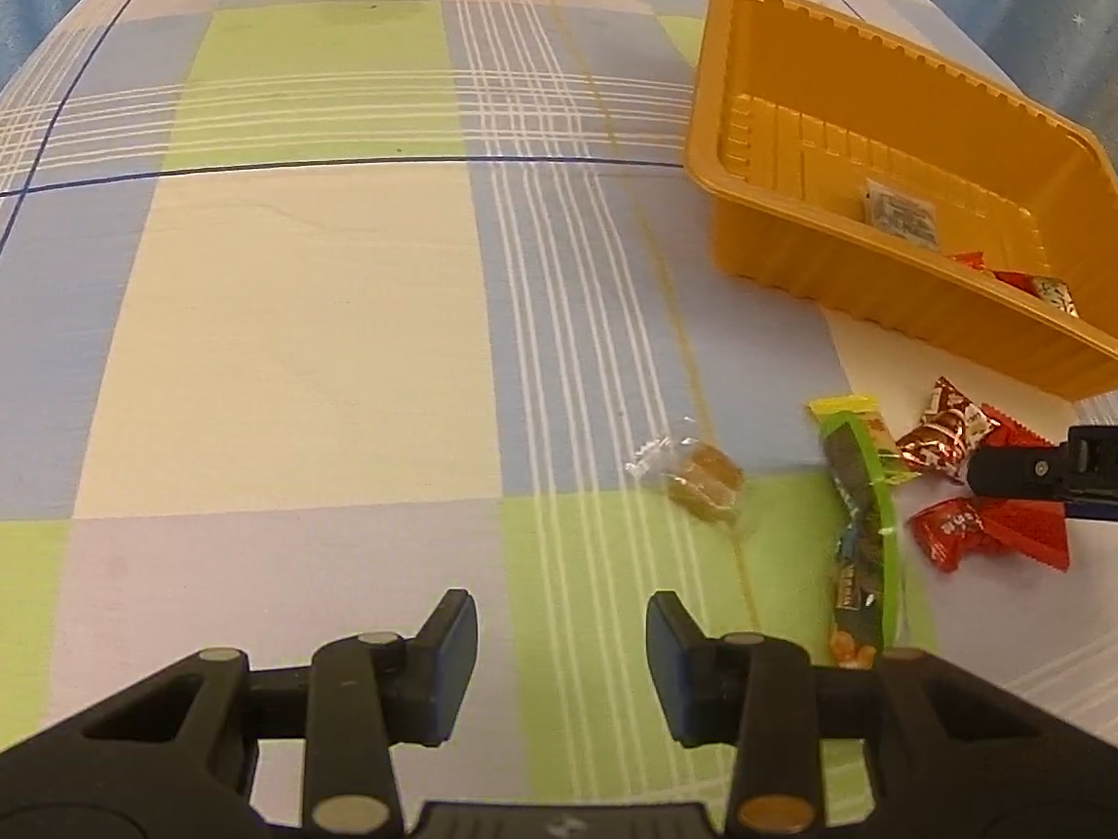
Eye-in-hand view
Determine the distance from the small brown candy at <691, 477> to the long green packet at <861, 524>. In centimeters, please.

roughly 5.9 centimeters

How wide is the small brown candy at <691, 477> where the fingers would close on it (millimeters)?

Around 23 millimeters across.

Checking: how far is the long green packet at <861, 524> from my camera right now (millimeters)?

Somewhere near 222 millimeters.

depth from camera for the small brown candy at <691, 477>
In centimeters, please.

Roughly 23.8 centimeters.

